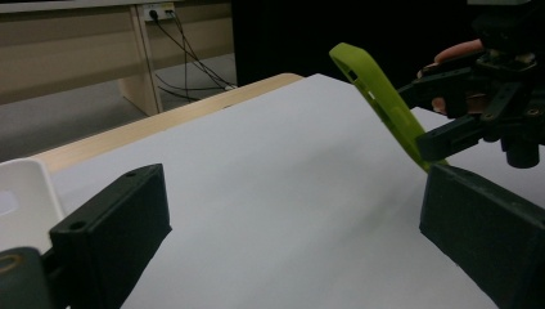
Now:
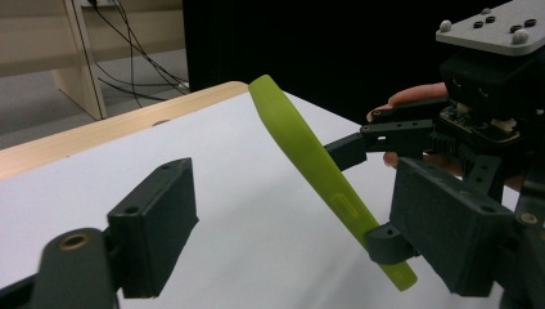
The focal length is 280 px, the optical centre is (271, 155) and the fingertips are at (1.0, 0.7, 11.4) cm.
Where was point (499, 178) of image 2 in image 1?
[524, 98]
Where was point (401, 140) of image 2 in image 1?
[446, 86]
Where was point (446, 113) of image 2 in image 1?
[481, 59]
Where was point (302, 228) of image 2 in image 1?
[361, 175]
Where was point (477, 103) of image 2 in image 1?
[501, 45]
